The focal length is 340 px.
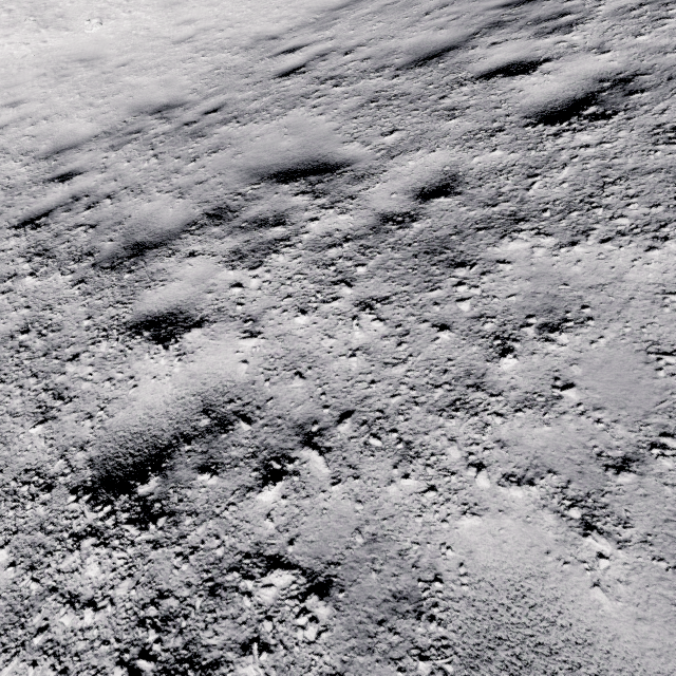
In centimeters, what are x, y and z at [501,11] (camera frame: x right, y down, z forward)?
(209, -418, 432)

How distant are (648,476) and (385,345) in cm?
121

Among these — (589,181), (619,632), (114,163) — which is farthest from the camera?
(114,163)

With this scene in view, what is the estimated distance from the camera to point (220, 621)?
136 cm

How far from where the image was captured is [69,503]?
6.11 ft

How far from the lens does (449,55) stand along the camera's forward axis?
3.99m

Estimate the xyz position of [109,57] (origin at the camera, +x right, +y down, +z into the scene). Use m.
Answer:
(-5.06, -6.20, 7.47)

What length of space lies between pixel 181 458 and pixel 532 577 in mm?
1691

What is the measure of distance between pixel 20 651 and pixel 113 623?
46 centimetres

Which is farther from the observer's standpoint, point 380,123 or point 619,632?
point 380,123

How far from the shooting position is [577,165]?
2.39 m

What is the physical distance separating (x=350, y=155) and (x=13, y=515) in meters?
3.62

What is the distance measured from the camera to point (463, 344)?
1.80 m

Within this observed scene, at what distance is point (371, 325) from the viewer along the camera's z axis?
2.04 m

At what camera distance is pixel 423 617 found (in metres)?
1.20

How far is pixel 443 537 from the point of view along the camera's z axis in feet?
4.35

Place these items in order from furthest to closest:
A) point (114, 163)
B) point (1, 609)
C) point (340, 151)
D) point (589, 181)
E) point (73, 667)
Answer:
point (114, 163) > point (340, 151) > point (589, 181) > point (1, 609) > point (73, 667)

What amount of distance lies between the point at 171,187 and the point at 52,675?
3.94 m

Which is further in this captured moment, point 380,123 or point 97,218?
point 97,218

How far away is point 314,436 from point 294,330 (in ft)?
2.41

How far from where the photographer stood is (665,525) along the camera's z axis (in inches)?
46.1

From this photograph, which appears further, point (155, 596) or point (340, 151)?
point (340, 151)

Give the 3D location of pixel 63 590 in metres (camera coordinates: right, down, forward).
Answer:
(-1.30, 1.20, 1.61)
